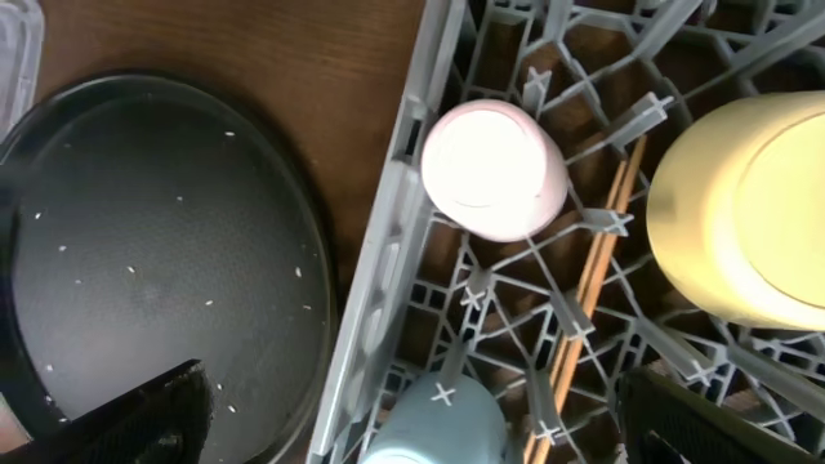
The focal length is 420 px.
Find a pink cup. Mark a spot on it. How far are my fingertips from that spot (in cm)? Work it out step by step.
Where the fingertips would meet: pixel (407, 384), depth ≈ 9.5 cm
Pink cup: pixel (494, 172), depth ≈ 18.6 cm
Ahead = object depth − fingertip depth = 18.6 − 9.5 = 9.1 cm
Right of the fingertips ≈ 3.8 cm
Down from the fingertips ≈ -6.1 cm
Total distance = √(ahead² + right² + down²) = √(9.1² + 3.8² + (-6.1)²) = 11.6 cm
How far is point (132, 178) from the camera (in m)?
0.358
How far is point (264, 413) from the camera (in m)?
0.339
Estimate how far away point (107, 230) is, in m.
0.367
